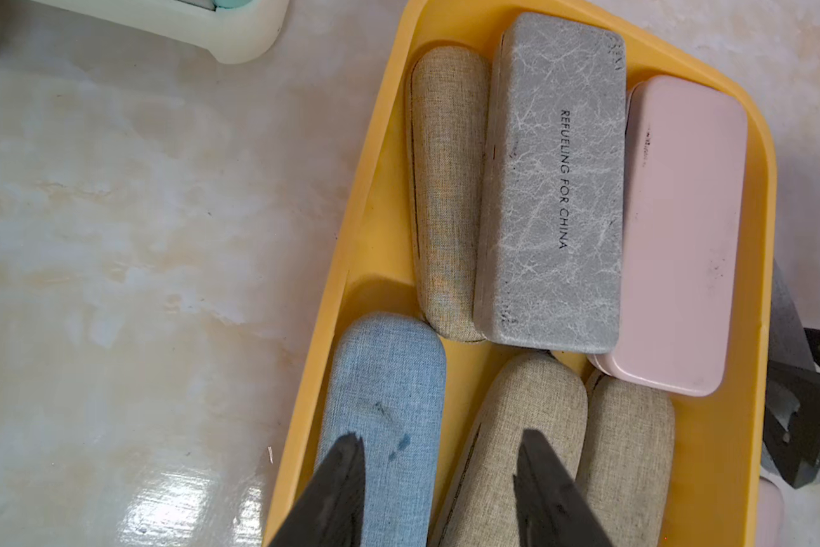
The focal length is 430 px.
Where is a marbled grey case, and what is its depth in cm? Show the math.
Location: (554, 137)
Edges: (544, 348), (566, 20)
Size in the image = √((566 − 544)² + (348 − 20)²) = 329 px
Physical size ≈ 15.6 cm
Depth = focal length × physical size / size in the image = 430 × 15.6 / 329 = 20.4 cm
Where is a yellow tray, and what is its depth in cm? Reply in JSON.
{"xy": [465, 2], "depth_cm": 22.2}
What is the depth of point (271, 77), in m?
0.240
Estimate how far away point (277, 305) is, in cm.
22.9
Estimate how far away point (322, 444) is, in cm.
20.0
